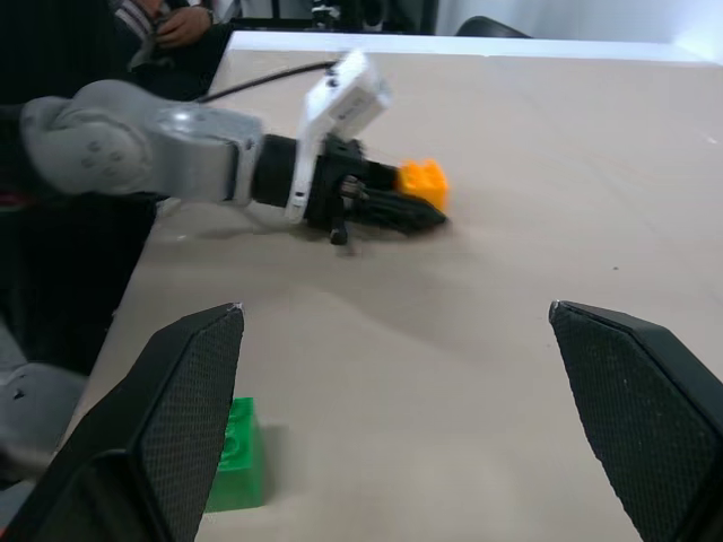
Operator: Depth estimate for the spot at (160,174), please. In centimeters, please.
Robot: Roughly 27.1 centimeters.
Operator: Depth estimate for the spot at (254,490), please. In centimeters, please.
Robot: Roughly 17.5 centimeters.
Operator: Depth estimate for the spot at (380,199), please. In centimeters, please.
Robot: Roughly 30.7 centimeters.
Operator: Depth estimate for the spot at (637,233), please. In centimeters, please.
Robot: Roughly 34.6 centimeters.
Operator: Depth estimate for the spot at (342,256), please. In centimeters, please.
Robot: Roughly 31.0 centimeters.
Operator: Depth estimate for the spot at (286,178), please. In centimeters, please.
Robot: Roughly 28.7 centimeters.
